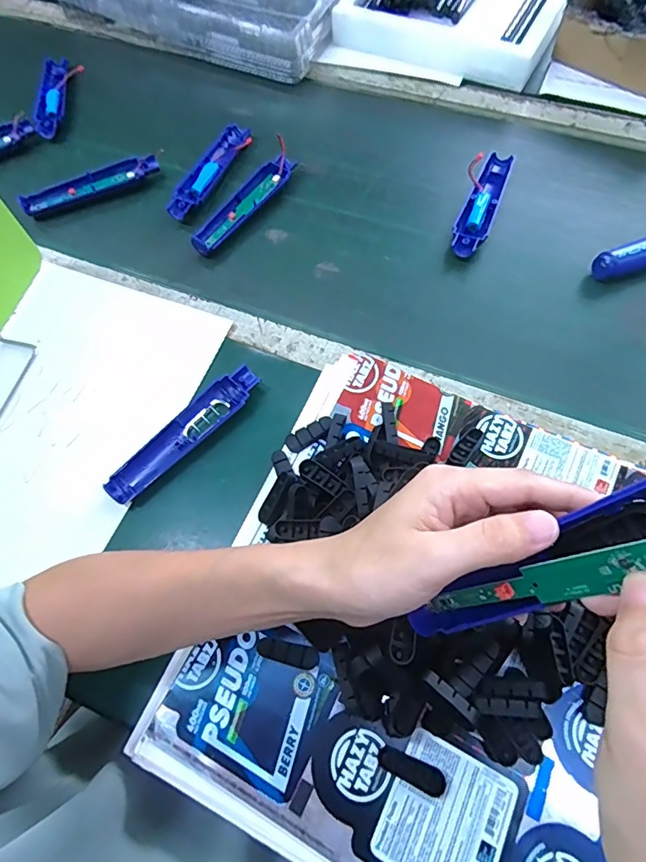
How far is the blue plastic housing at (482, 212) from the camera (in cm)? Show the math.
Opposite edges: (495, 152), (458, 258)
Real size ≈ 13.3 cm
Size in pixels = √((495 − 458)² + (258 − 152)²) = 112 px
Focal length ≈ 490 px
Distance from the camera = focal length × real size / size in pixels = 490 × 13.3 / 112 = 58.2 cm
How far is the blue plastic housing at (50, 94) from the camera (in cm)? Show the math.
Opposite edges: (62, 58), (45, 139)
Real size ≈ 11.9 cm
Size in pixels = √((62 − 45)² + (139 − 58)²) = 83 px
Distance from the camera = focal length × real size / size in pixels = 490 × 11.9 / 83 = 70.3 cm
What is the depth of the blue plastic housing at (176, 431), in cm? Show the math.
Opposite edges: (110, 496), (253, 373)
Real size ≈ 18.2 cm
Size in pixels = √((253 − 110)² + (496 − 373)²) = 189 px
Distance from the camera = focal length × real size / size in pixels = 490 × 18.2 / 189 = 47.2 cm
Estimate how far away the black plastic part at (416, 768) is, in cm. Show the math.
Opposite edges: (379, 752), (445, 789)
Real size ≈ 5.4 cm
Size in pixels = √((445 − 379)² + (789 − 752)²) = 76 px
Distance from the camera = focal length × real size / size in pixels = 490 × 5.4 / 76 = 34.8 cm
